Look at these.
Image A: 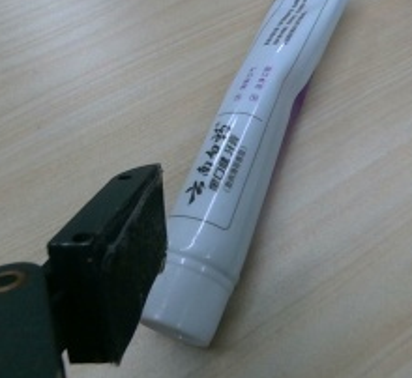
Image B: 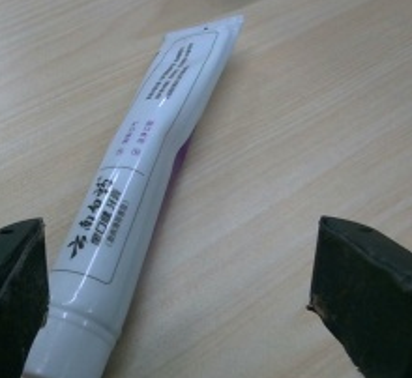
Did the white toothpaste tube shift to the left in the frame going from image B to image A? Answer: no
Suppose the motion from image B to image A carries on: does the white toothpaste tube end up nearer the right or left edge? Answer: right
